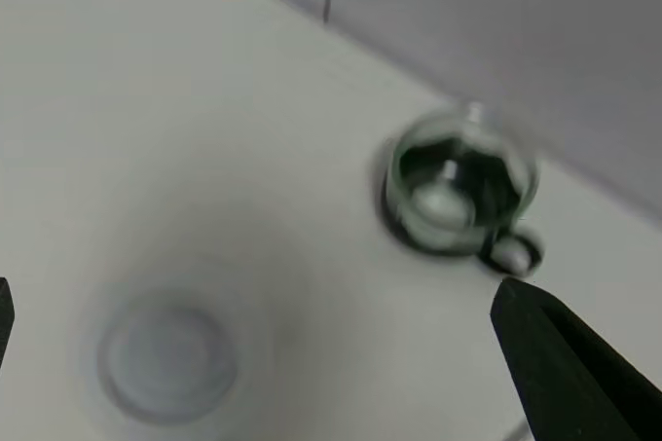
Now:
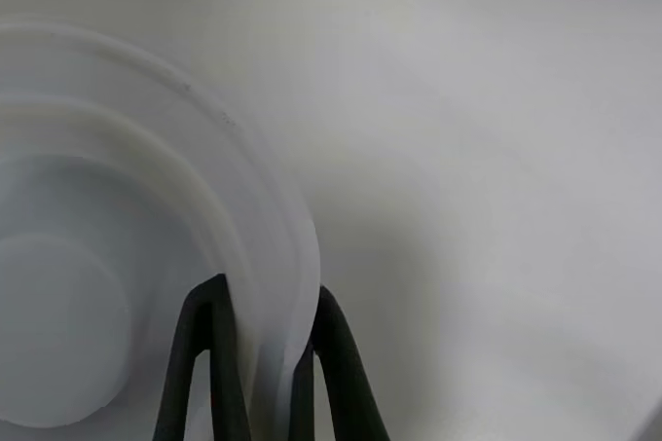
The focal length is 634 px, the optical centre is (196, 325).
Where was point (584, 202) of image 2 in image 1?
[459, 368]
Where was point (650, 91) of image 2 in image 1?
[489, 327]
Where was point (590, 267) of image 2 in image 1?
[461, 395]
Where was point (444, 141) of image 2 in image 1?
[398, 336]
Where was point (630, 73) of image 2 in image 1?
[480, 320]
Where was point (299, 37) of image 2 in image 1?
[341, 290]
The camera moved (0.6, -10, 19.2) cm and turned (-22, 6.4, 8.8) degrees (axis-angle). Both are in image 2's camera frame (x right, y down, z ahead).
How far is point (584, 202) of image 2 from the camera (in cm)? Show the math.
Same point in image 1: (459, 368)
Lens distortion: small
Without the rotation = (459, 368) rotated by (22, -6.4, -8.8) degrees = (376, 84)
Shift in x = 376 - 584 = -208 px
Pixels from centre = 376 - 196 = 180 px
Depth = (focal length * move right - pixels from centre * move ahead) / shift = (634 * 0.6 - 180 * 19.2) / (-208) = (380.4 - 3456) / (-208) = -3075.6 / (-208) = 14.8 cm
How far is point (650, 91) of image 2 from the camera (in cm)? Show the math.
Same point in image 1: (489, 327)
Lens distortion: too large to triangulate
Estimated depth ~ 14.8 cm
